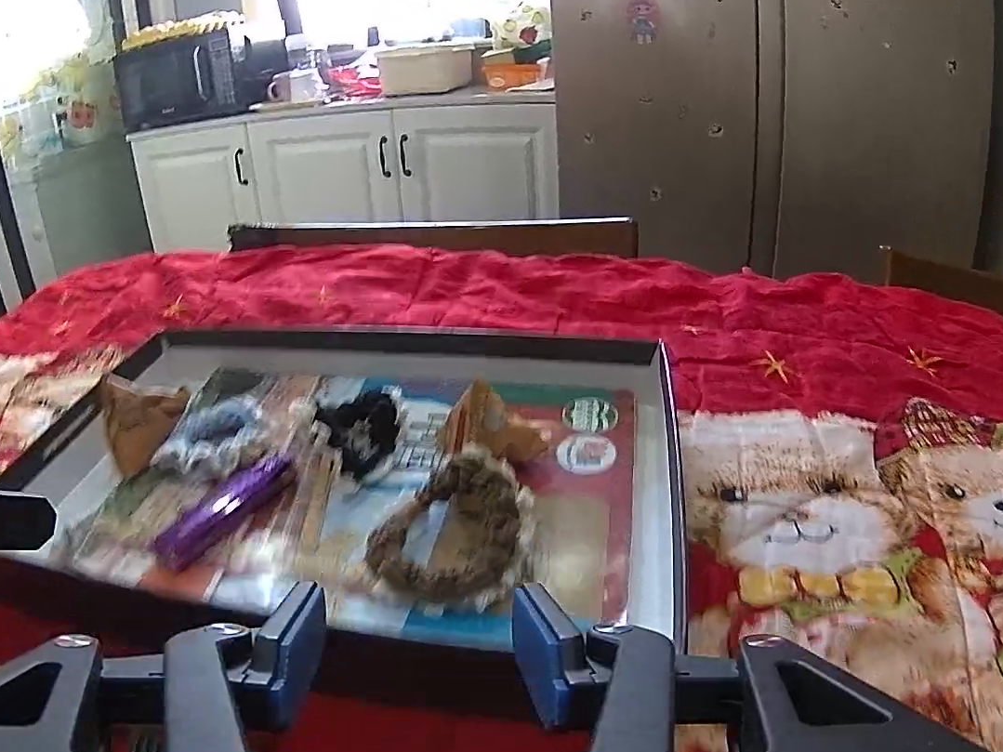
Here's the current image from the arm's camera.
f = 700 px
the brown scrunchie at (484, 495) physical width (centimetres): 6
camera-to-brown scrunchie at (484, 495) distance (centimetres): 29
